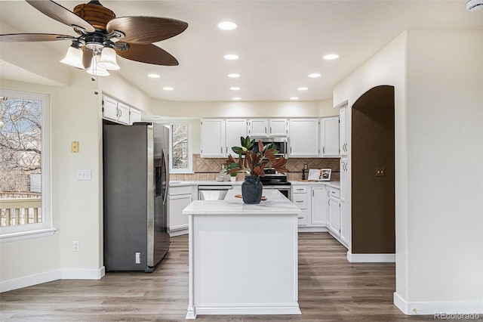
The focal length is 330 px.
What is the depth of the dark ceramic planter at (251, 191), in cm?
293.2
